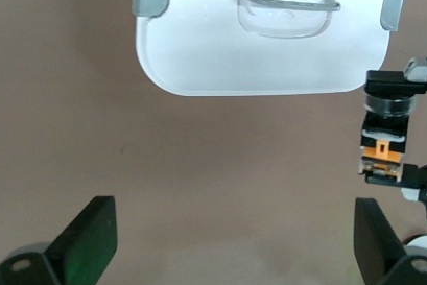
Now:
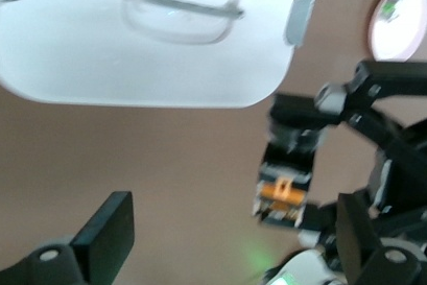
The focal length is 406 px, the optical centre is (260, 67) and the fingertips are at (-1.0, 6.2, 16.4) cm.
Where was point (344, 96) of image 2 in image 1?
out of view
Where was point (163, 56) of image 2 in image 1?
[273, 50]
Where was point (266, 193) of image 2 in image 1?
[368, 155]
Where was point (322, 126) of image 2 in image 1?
[411, 95]
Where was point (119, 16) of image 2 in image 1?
[236, 20]
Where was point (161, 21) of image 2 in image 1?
[269, 20]
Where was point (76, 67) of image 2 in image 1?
[206, 65]
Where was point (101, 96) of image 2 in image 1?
[227, 88]
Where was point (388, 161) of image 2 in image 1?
out of view
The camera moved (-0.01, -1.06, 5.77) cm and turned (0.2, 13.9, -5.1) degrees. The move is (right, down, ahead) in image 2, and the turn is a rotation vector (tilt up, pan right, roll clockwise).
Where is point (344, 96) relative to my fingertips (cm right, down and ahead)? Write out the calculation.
Match in image 1: out of view, so can't triangulate
Estimated depth ≈ 23.6 cm
Right of the camera = (x - centre x) * depth / focal length = (344 - 260) * 23.6 / 406 = 4.9 cm
Down from the camera = (y - centre y) * depth / focal length = (96 - 67) * 23.6 / 406 = 1.7 cm
Offset = (right, down, depth) - fingertips = (4.9, 1.7, 23.6) - (-1.0, 6.2, 16.4) = (5.9, -4.5, 7.2) cm
Between the fingers? no
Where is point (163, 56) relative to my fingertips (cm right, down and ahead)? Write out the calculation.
Match in image 1: (273, 50)
Lens distortion: small
With the camera's turn undone = (273, 50) rotated by (-0.2, -13.9, 5.1) degrees = (175, 48)
Parallax in x = 175 - 163 = 12 px
Pixels from centre = 175 - 260 = -85 px
Depth = (focal length * move right - pixels from centre * move ahead) / parallax = (406 * (-0.01) - (-85) * 5.77) / 12 = (-4.06 - (-490.45)) / 12 = 486.39 / 12 = 40.5 cm
Right of the camera = (x - centre x) * depth / focal length = (163 - 260) * 40.5 / 406 = -9.7 cm
Down from the camera = (y - centre y) * depth / focal length = (56 - 67) * 40.5 / 406 = -1.1 cm
Offset = (right, down, depth) - fingertips = (-9.7, -1.1, 40.5) - (-1.0, 6.2, 16.4) = (-8.7, -7.3, 24.1) cm
Between the fingers? no
